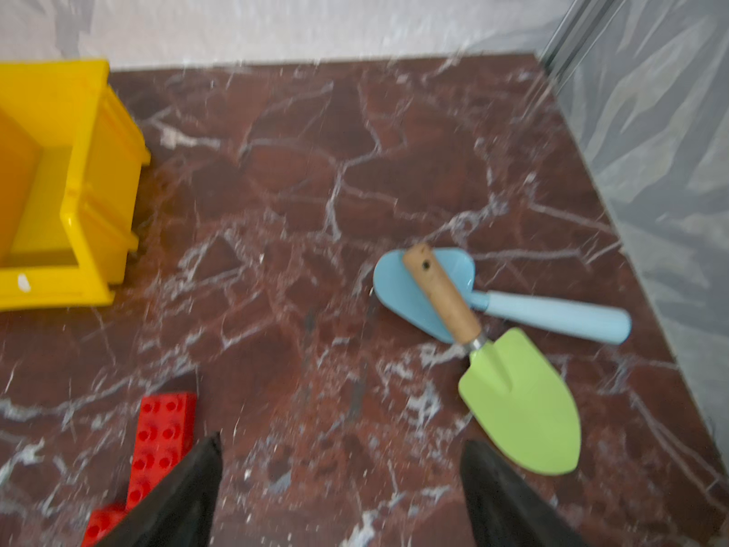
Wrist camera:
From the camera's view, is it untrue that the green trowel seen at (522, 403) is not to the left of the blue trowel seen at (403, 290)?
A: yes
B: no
B: no
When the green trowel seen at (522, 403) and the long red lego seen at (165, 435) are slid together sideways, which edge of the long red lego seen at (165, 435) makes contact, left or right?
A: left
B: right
B: right
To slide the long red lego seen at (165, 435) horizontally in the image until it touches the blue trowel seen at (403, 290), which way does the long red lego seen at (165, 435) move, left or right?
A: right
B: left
A: right
